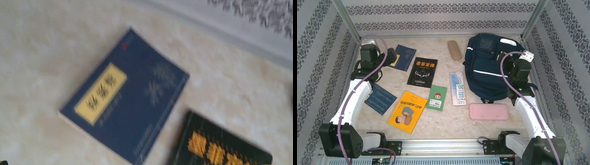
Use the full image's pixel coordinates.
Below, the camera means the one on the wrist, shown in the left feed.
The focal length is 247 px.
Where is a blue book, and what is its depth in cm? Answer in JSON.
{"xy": [125, 93], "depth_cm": 36.1}
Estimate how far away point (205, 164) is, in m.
0.341
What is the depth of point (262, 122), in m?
0.427
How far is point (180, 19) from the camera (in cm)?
48.4
